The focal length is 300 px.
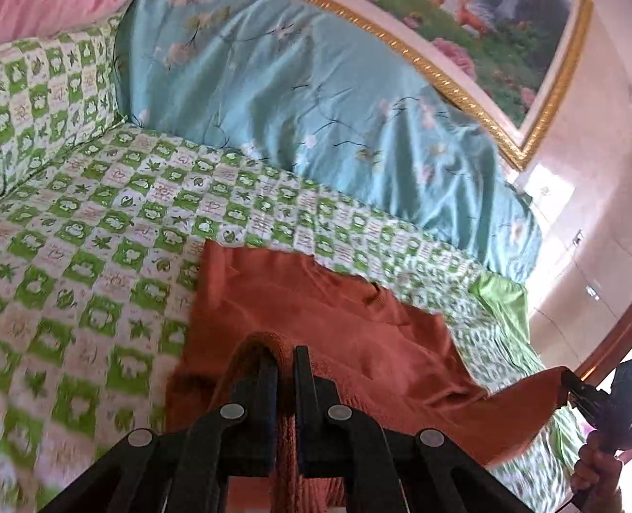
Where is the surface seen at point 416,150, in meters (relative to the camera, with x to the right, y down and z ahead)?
(0.219, -0.228, 0.592)

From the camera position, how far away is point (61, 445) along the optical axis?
0.117m

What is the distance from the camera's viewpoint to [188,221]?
0.394 m

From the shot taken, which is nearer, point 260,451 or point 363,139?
point 260,451

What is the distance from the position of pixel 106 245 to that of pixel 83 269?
0.049 metres

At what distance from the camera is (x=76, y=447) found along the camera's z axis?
0.125 metres

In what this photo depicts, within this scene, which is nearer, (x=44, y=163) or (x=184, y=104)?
(x=44, y=163)

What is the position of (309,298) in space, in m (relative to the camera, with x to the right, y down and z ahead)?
(-0.008, 0.057, 0.407)

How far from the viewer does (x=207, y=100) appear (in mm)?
460

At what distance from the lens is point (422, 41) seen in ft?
2.032

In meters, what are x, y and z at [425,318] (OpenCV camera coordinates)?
(0.216, 0.116, 0.550)

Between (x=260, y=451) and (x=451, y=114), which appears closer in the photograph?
(x=260, y=451)

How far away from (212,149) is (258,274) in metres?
0.289

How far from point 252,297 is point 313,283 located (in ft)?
0.365

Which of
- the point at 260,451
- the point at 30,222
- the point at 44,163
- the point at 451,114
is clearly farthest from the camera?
the point at 451,114

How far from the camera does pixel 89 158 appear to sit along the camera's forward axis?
36.0cm

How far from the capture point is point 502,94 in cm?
73.9

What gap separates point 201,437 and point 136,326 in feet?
0.755

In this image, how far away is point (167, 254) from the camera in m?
0.332

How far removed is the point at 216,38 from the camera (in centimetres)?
39.1

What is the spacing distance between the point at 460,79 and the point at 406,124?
376mm

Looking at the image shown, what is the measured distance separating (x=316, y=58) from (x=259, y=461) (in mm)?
556

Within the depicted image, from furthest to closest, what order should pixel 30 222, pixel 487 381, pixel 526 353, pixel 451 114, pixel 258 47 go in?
1. pixel 526 353
2. pixel 451 114
3. pixel 487 381
4. pixel 258 47
5. pixel 30 222
